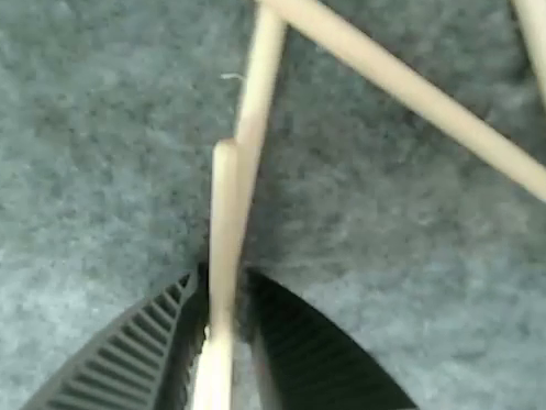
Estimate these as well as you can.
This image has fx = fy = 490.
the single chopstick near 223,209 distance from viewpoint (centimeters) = 10.5
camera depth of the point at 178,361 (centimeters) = 9.7
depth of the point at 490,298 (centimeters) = 12.9
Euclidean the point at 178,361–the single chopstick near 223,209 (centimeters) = 3.2
